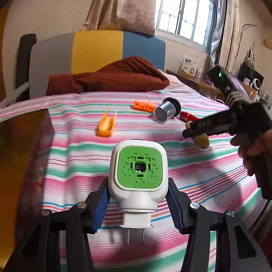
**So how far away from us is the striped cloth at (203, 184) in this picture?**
17.4 cm

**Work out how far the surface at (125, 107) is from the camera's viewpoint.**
35.2 cm

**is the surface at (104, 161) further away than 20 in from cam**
no

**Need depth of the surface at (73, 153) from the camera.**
18.8 cm

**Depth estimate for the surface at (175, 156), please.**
22.0 cm

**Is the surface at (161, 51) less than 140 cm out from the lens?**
yes

